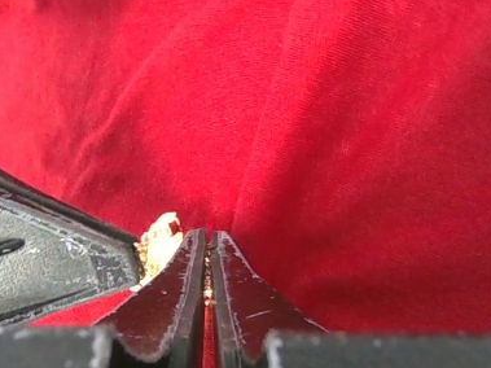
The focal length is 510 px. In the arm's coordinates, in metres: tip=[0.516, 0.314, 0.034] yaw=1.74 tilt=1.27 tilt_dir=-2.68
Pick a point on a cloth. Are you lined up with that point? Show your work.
Cloth: at (353, 68)
Spot straight below the gripper: (222, 244)
Gap right in the image ≈ 0.049 m
Gap up in the image ≈ 0.039 m
Image right, in the arm's axes = (cos(yaw), sin(yaw)) = (cos(1.74), sin(1.74)) = (-0.168, 0.986)
Image up, in the arm's axes = (-sin(yaw), cos(yaw)) = (-0.986, -0.168)
Move = gap right × image right + gap up × image up = 0.049 × (-0.168, 0.986) + 0.039 × (-0.986, -0.168) = (-0.047, 0.042) m
New position = tip + move = (0.516, 0.314) + (-0.047, 0.042) = (0.469, 0.356) m
Length of the move = √((-0.047)² + 0.042²) = 0.063 m
Lined up (within 0.02 m)? 0.063 ≥ 0.02, so no
